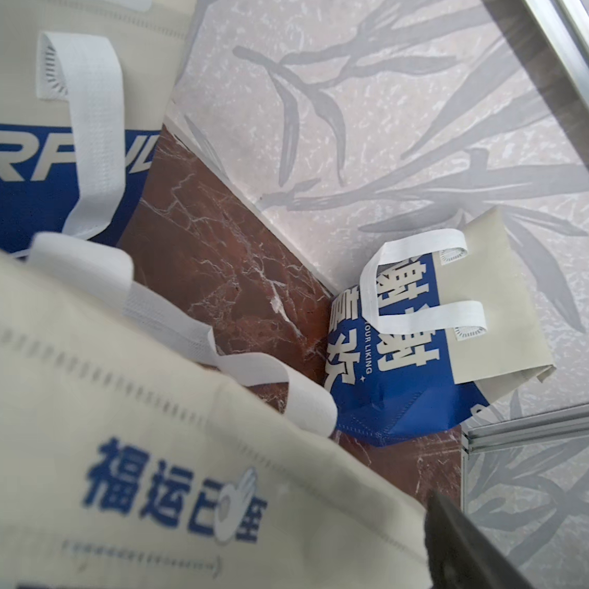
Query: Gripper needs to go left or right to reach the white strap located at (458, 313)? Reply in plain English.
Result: To center on the white strap located at (458, 313), the arm must translate right.
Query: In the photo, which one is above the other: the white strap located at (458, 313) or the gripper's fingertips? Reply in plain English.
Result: The white strap located at (458, 313) appears above the gripper's fingertips in the photo.
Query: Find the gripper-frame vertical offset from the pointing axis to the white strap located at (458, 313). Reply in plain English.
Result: For the arm to point straight at the white strap located at (458, 313), its up/down shift in the gripper's frame is 7.1 cm down.
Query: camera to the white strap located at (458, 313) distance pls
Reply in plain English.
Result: In camera coordinates, the white strap located at (458, 313) has a depth of 34.3 cm.
